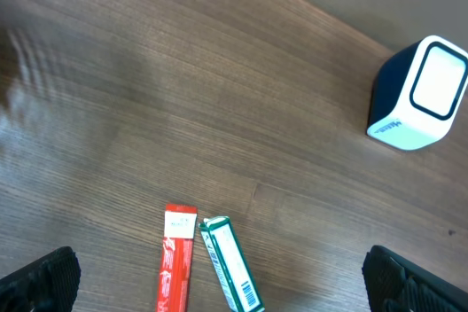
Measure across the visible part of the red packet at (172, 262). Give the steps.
True size ~ 2.9 cm
Edges: (161, 261), (190, 264)
Size in pixels = sqrt((190 - 161)**2 + (264 - 261)**2) = 29 px
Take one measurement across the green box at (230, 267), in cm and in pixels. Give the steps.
True size ~ 3.1 cm
Edges: (217, 273), (245, 261)
Size in pixels = sqrt((245 - 217)**2 + (273 - 261)**2) = 30 px
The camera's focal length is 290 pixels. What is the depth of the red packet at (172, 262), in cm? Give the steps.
Depth = focal length * true size / size in pixels = 290 * 2.9 / 29 = 29.0 cm
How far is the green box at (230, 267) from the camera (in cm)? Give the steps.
Depth = focal length * true size / size in pixels = 290 * 3.1 / 30 = 30.0 cm
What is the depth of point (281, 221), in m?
0.333
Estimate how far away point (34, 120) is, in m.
0.277
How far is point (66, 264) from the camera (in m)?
0.088
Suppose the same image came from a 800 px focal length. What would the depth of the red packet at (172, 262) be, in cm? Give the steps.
Depth = focal length * true size / size in pixels = 800 * 2.9 / 29 = 80.0 cm
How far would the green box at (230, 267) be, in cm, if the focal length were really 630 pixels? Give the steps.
Depth = focal length * true size / size in pixels = 630 * 3.1 / 30 = 65.1 cm
